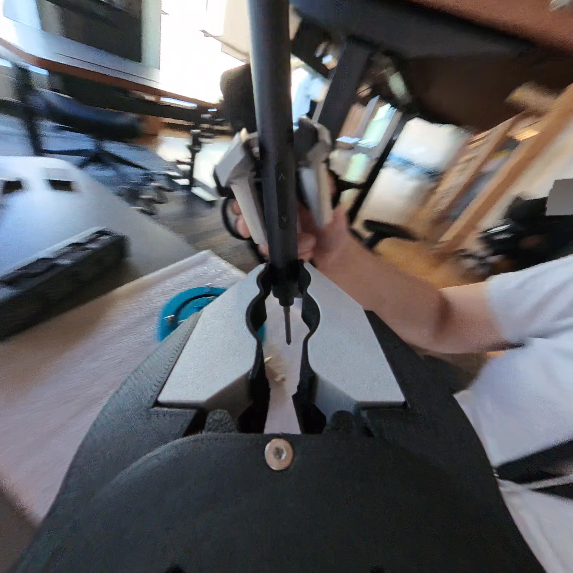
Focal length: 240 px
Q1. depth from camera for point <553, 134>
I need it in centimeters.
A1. 236.2cm

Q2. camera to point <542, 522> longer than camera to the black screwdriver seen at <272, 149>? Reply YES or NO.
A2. YES

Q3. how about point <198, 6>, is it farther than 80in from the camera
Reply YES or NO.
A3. YES

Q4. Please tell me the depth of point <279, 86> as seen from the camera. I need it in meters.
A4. 0.095m

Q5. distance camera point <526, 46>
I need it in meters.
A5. 0.375m

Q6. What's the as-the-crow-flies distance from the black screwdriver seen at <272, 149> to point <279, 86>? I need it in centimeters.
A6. 2.2cm

